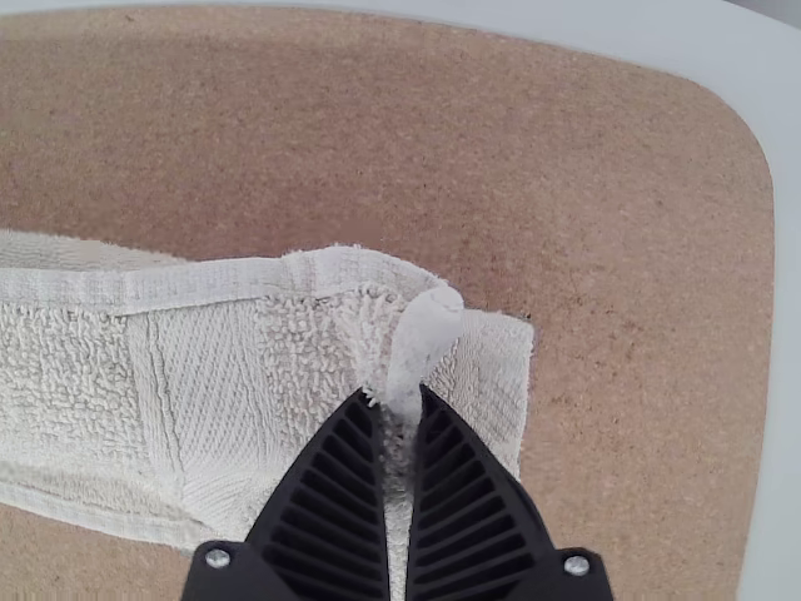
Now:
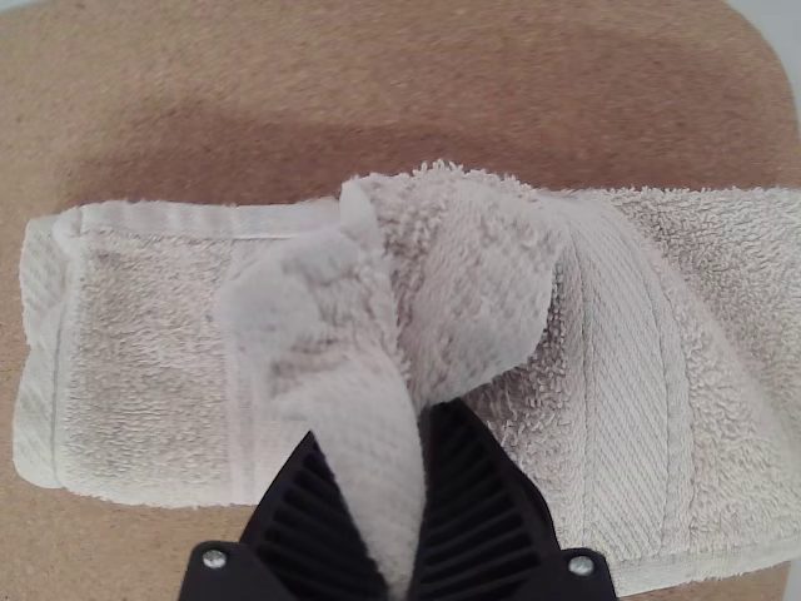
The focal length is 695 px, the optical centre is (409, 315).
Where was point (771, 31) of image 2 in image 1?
[752, 125]
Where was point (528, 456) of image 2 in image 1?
hidden
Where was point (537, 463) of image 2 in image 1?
hidden
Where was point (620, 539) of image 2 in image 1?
hidden
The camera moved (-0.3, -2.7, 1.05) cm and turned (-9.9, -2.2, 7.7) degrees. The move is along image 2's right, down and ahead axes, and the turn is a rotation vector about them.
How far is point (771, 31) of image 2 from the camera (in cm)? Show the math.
Match in image 1: (752, 125)
Lens distortion: too large to triangulate
Depth ≈ 20.1 cm
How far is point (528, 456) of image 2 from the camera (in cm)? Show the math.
Match in image 1: hidden, so can't triangulate
Depth ≈ 16.2 cm
